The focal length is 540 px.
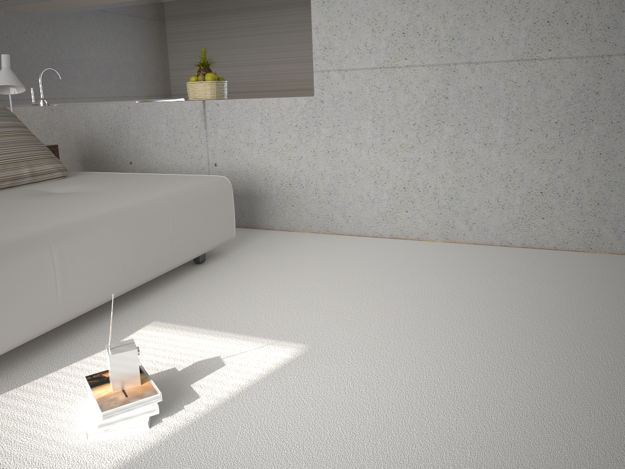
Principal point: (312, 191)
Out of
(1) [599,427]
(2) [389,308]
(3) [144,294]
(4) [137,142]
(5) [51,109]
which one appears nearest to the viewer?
(1) [599,427]

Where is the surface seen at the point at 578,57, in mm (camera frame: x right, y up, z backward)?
(1574, 795, -3196)

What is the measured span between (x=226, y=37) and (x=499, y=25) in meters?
6.06

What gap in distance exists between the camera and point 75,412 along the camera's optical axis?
1827 mm

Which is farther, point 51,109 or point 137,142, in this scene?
point 51,109

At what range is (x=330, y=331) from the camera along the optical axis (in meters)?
2.38

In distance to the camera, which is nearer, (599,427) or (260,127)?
(599,427)

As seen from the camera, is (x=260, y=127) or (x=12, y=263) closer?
(x=12, y=263)

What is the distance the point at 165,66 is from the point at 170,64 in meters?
0.13

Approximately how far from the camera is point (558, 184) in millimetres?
3361

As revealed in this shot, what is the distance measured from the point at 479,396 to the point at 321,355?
63 cm

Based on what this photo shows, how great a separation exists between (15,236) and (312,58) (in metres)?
6.48

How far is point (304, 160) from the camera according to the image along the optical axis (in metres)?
4.00

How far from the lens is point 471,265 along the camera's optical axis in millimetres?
3178

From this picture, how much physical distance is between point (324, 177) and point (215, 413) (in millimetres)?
2364

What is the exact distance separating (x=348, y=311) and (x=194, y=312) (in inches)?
29.5

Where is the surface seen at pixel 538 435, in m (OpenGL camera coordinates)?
(0.68, -0.73, -1.62)

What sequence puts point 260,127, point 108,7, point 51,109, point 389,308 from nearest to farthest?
point 389,308
point 260,127
point 51,109
point 108,7

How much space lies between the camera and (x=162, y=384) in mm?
1987

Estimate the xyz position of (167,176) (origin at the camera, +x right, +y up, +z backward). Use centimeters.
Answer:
(-97, 10, -362)

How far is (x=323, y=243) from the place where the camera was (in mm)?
3773

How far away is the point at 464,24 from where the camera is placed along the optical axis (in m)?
3.41

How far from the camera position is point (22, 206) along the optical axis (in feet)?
9.04
